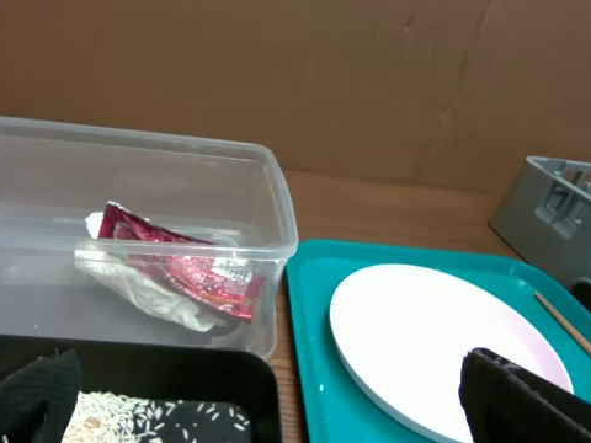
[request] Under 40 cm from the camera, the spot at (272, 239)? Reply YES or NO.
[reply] YES
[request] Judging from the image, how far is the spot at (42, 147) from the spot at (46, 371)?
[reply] approx. 34.5 cm
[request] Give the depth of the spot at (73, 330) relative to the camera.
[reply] approx. 24.9 cm
